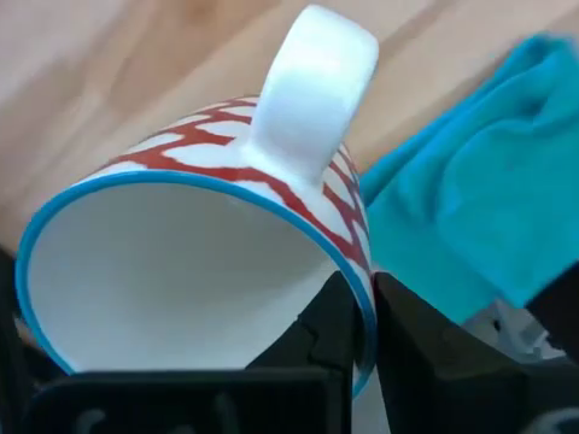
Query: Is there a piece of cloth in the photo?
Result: Yes, there is a piece of cloth on the right side of the photo.
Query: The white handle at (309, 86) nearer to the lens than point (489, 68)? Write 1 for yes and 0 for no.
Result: 1
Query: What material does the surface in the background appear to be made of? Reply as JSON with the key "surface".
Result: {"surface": "wood"}
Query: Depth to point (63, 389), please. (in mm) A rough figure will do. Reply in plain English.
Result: In camera coordinates, point (63, 389) has a depth of 37 millimeters.
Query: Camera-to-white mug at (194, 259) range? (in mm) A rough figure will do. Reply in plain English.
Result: The range from the camera to the white mug at (194, 259) is 125 millimeters.
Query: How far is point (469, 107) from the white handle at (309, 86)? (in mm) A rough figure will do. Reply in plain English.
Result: As the crow flies, point (469, 107) to the white handle at (309, 86) is 171 millimeters.
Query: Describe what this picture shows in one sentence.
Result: A black gripper is at the rim of a white mug with a red pattern and a blue rim, above a light wooden surface with a bright turquoise cloth on it.
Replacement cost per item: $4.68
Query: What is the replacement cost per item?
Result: The replacement cost per item is $4.68.
